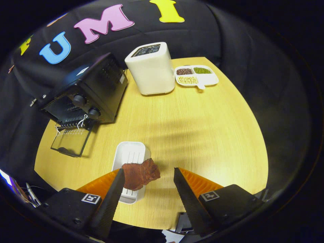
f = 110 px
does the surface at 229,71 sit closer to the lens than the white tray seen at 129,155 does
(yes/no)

no

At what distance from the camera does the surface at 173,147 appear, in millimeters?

Its depth is about 257 millimeters.

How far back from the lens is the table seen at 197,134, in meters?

0.262 meters, roughly.

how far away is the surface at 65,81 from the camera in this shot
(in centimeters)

Approximately 23.5 centimeters.

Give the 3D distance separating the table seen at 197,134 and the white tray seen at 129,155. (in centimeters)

About 17.7 centimeters, straight-line.

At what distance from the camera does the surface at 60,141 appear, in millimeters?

Maybe 357 millimeters.

